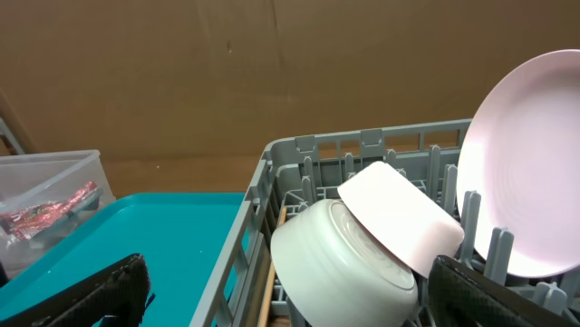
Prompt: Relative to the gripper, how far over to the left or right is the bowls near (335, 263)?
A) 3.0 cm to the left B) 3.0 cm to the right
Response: B)

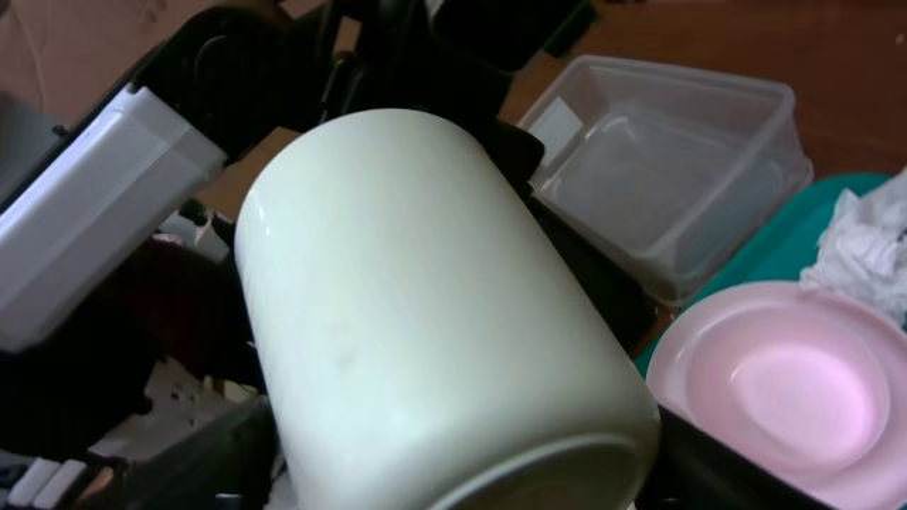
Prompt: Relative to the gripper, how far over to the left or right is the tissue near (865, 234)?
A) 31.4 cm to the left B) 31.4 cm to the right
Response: B)

